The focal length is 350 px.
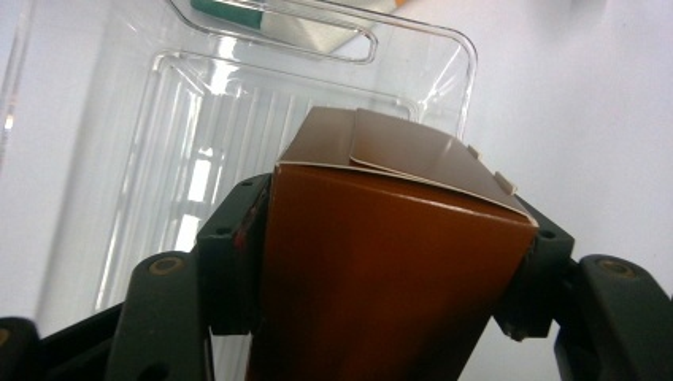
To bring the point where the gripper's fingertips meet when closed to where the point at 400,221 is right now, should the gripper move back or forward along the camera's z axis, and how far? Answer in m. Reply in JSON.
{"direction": "back", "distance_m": 0.043}

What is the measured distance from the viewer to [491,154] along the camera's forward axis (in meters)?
0.195

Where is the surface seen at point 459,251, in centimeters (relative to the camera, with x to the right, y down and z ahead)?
(2.5, 1.3, 7.1)

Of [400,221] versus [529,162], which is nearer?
[400,221]

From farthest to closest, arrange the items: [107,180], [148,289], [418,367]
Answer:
1. [107,180]
2. [418,367]
3. [148,289]

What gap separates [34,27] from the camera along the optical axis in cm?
19.6

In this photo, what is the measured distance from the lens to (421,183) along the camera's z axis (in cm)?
7.2

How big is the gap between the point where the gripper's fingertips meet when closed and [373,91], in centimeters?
10.3

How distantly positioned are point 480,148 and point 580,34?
3.49 inches

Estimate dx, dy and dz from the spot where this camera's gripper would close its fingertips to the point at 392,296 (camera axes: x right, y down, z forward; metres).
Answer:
(0.003, 0.021, -0.035)

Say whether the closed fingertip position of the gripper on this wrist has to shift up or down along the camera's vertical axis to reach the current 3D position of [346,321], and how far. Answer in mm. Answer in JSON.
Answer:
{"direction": "down", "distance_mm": 28}

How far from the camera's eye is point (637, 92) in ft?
0.645

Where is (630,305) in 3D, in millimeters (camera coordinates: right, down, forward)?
(51, 20, 59)

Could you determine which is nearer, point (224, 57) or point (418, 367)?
point (418, 367)

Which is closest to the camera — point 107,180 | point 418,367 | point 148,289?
point 148,289

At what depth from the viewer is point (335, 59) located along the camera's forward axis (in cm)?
19.6

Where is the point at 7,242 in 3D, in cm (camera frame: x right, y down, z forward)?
(-18.6, 2.9, 19.3)

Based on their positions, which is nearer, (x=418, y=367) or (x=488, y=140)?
(x=418, y=367)

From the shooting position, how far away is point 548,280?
2.96 inches

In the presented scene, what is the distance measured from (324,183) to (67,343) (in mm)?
55

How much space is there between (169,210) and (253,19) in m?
0.114

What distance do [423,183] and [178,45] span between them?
0.184 meters

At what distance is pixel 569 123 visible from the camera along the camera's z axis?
0.196 m

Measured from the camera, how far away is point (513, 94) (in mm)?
196

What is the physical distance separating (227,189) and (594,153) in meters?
0.210

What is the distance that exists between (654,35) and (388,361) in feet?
0.796

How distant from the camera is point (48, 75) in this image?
196mm
